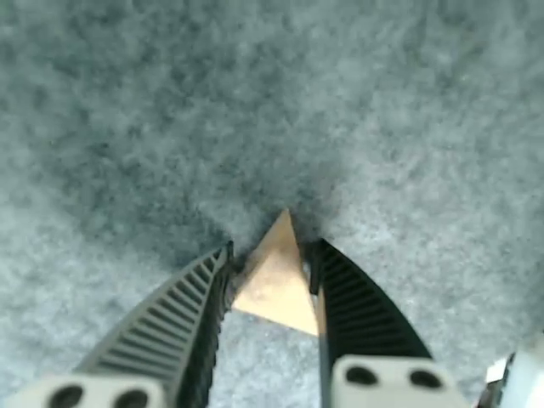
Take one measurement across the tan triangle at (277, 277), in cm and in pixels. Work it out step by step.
Real span ~ 2.3 cm
Opposite edges: (235, 287), (305, 271)
Span in the image = sqrt((305 - 235)**2 + (287 - 271)**2) = 72 px
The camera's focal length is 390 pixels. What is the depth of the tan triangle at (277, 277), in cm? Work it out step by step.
Distance = focal length * real span / span in the image = 390 * 2.3 / 72 = 12.5 cm
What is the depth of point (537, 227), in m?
0.138
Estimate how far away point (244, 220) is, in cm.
11.6
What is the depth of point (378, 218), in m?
0.128
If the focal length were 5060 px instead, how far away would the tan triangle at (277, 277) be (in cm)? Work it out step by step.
Distance = focal length * real span / span in the image = 5060 * 2.3 / 72 = 161.6 cm
